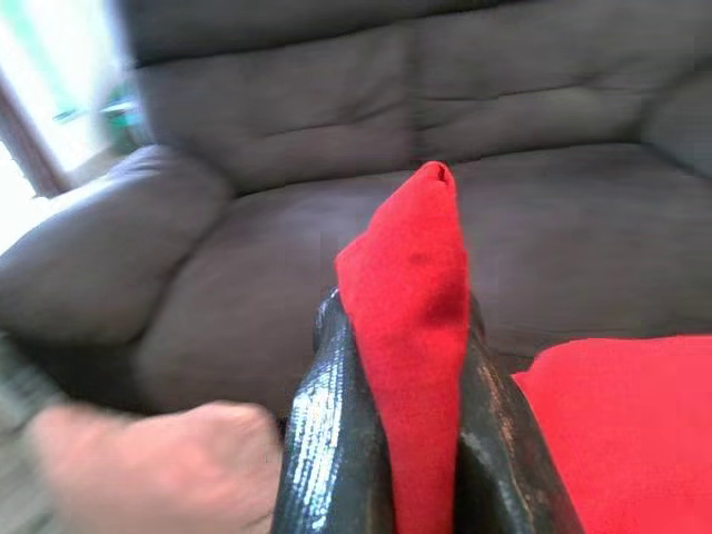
1. depth from camera for the spot at (170, 293)
a: 172 centimetres b: 255 centimetres c: 116 centimetres d: 78 centimetres
d: 78 centimetres
2. How much distance separates the camera from the spot at (631, 172)?
a: 82 centimetres b: 154 centimetres
a: 82 centimetres
3. How far is the spot at (522, 175) from me, looking through this camera?
a: 39 centimetres b: 86 centimetres
b: 86 centimetres
4. Please give distance of the spot at (170, 293) from the spot at (522, 175).
a: 105 centimetres b: 161 centimetres c: 248 centimetres d: 68 centimetres
d: 68 centimetres
5. depth of the spot at (132, 191)
a: 40 centimetres b: 87 centimetres c: 190 centimetres d: 18 centimetres
b: 87 centimetres
6. please estimate depth for the spot at (691, 120)
a: 248 centimetres b: 172 centimetres c: 83 centimetres d: 119 centimetres
c: 83 centimetres
7. please estimate depth for the spot at (376, 317)
6 centimetres
8. The spot at (426, 172) closer than 4.7 centimetres to the lens?
a: No b: Yes
a: No
